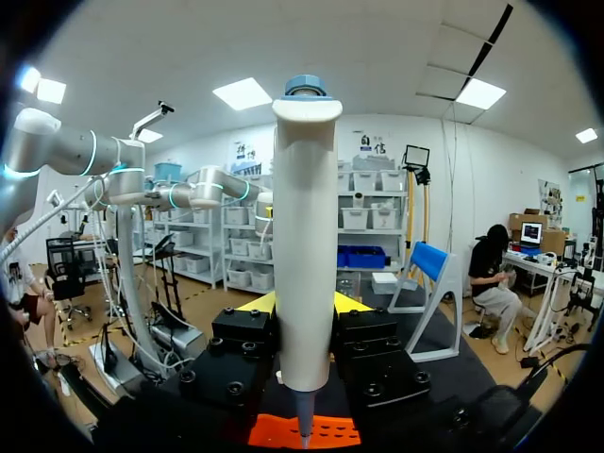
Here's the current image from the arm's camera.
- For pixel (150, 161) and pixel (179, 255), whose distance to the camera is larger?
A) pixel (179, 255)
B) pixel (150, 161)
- B
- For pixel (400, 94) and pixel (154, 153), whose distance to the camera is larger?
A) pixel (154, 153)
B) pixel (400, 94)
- A
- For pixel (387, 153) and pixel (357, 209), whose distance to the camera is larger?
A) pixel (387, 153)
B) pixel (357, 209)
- A
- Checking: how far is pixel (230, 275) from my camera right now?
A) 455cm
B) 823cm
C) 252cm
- C
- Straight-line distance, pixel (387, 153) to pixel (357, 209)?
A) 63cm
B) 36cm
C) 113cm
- C
